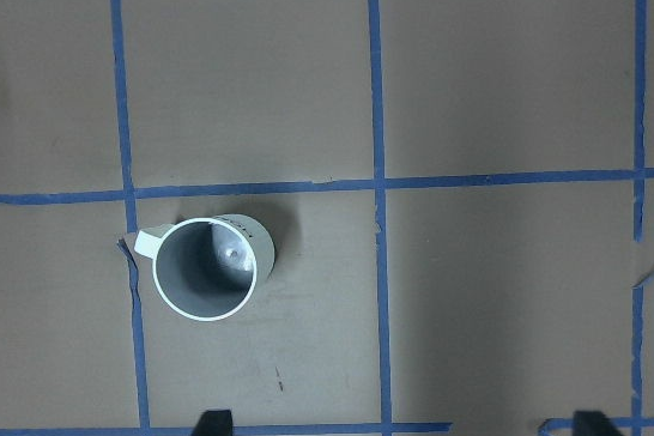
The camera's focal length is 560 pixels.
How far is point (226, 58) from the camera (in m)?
0.520
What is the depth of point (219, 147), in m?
0.529
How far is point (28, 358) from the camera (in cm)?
55.5
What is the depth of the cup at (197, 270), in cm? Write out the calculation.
True span ≈ 10.7 cm
Endpoints: (154, 280), (274, 254)
Span in pixels = √((274 − 154)² + (280 − 254)²) = 123 px
Depth = focal length × true span / span in pixels = 560 × 10.7 / 123 = 48.7 cm
